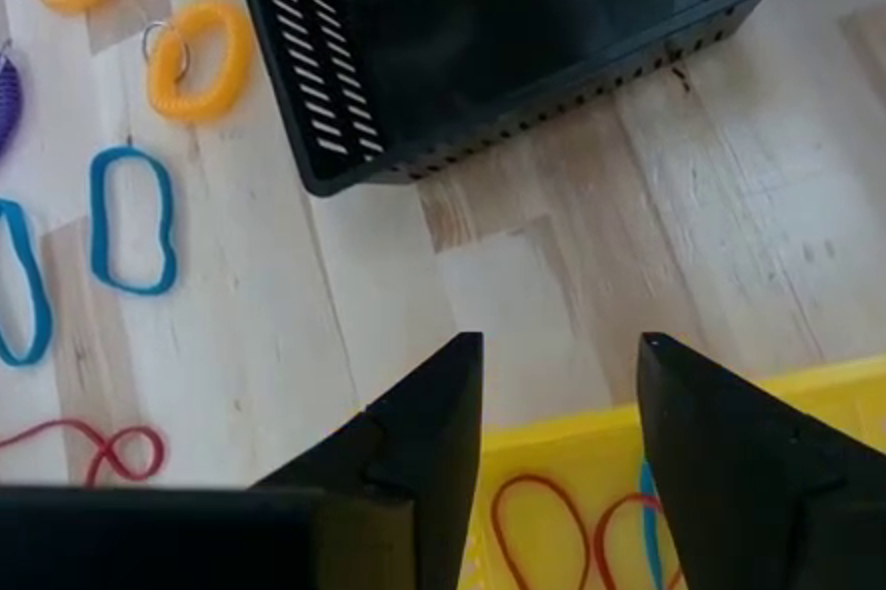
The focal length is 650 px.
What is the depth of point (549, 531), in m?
0.209
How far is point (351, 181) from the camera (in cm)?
18.9
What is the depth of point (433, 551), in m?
0.067
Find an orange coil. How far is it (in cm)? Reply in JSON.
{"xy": [207, 15], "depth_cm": 27.8}
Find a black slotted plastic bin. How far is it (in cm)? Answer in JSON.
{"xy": [465, 5], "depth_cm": 24.8}
